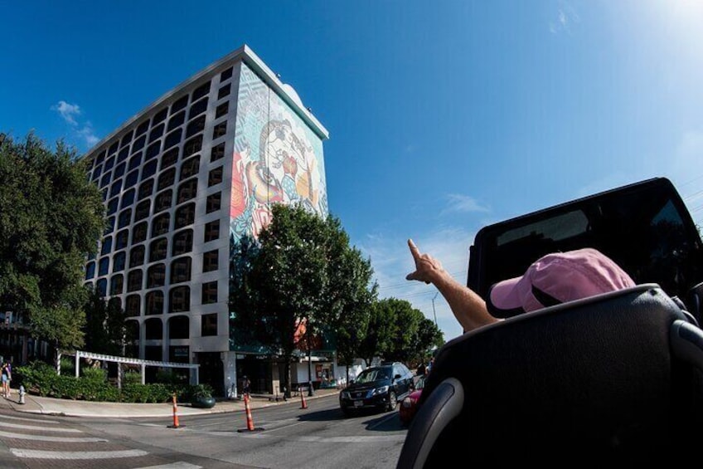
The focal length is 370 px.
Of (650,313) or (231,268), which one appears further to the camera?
(231,268)

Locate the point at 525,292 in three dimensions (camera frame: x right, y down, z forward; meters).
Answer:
(0.64, 0.21, 1.36)

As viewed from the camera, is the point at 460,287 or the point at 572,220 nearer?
the point at 460,287

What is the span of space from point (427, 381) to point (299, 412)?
17206 mm

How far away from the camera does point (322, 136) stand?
58562 mm

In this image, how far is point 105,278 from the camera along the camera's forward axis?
44.2 metres

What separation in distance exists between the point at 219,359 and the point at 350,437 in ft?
88.3

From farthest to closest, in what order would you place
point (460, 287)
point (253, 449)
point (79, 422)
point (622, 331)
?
point (79, 422) > point (253, 449) > point (460, 287) > point (622, 331)

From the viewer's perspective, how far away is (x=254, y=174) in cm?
3762

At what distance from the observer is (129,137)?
52500 millimetres

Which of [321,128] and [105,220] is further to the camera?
[321,128]

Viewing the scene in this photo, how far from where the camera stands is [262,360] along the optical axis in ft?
116

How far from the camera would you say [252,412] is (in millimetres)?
19391

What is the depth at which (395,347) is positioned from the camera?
51.4 meters

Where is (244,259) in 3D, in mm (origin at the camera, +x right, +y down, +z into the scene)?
(-9679, 2242, 33312)

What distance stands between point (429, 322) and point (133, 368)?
49916 mm

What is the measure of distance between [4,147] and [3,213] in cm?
458

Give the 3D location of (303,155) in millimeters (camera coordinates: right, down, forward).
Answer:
(-6237, -10304, 48344)

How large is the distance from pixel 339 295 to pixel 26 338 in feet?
103

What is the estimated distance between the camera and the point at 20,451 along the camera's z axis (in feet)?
21.0

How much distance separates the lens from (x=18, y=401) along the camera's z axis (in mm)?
16328

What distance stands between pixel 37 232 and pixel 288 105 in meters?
33.7

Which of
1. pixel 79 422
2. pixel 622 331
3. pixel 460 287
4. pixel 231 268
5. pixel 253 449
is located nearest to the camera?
pixel 622 331
